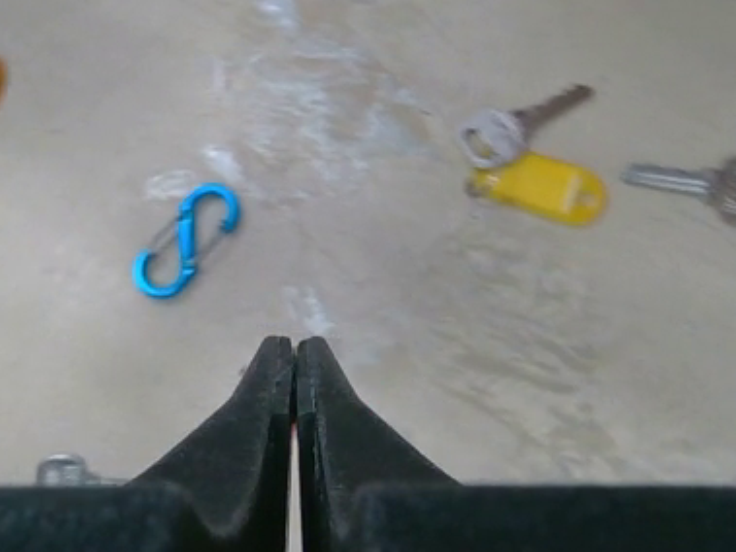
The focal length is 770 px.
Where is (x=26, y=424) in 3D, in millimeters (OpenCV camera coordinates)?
(-135, 59, 291)

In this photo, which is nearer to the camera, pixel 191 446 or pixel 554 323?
pixel 191 446

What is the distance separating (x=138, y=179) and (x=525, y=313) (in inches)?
6.41

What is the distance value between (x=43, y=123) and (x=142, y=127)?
4.7cm

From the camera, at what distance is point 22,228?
311 millimetres

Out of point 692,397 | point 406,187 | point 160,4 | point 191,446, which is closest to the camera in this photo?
point 191,446

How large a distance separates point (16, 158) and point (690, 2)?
0.922 feet

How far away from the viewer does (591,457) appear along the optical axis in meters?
0.267

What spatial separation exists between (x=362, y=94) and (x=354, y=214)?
1.99 inches

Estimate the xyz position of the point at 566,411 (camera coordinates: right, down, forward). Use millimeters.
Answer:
(68, 47, 271)

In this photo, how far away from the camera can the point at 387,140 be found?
30.1 cm

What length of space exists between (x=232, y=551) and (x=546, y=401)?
240 mm

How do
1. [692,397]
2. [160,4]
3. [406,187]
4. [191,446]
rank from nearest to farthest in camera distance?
[191,446], [692,397], [406,187], [160,4]

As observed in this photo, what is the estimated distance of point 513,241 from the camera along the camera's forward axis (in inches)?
11.27

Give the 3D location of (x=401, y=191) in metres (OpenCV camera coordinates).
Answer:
(0.012, -0.033, 0.295)

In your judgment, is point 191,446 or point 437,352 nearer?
point 191,446

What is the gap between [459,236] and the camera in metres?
0.289

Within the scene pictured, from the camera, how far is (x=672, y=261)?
0.278m

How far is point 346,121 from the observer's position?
11.98 inches

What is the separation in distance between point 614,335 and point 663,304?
0.066 ft

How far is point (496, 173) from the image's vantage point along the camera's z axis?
29.0 centimetres

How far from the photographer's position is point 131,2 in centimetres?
33.0

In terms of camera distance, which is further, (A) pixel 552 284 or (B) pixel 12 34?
(B) pixel 12 34
